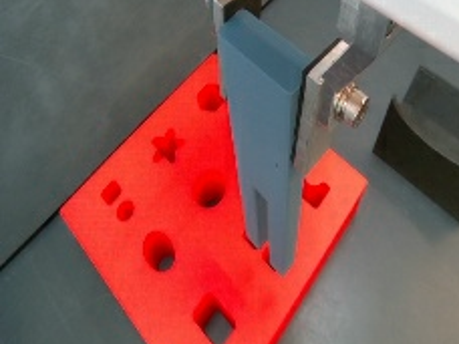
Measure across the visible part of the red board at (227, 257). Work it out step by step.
Real size ~ 23.0 cm
Edges: (108, 161), (293, 310)
Size in the image = sqrt((293 - 108)**2 + (310 - 161)**2) = 238 px
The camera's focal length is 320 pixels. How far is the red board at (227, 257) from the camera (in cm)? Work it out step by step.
Depth = focal length * real size / size in the image = 320 * 23.0 / 238 = 30.9 cm
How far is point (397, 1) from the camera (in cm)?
6.8
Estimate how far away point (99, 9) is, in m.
0.384
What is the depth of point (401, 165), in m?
0.371
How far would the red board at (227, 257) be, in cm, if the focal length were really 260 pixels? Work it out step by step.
Depth = focal length * real size / size in the image = 260 * 23.0 / 238 = 25.1 cm
